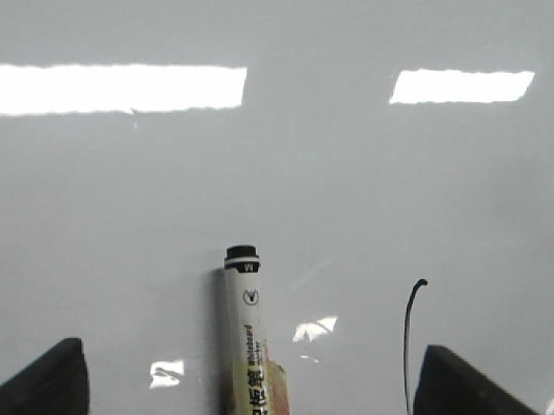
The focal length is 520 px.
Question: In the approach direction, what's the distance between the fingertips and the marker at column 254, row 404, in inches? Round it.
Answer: 3 in.

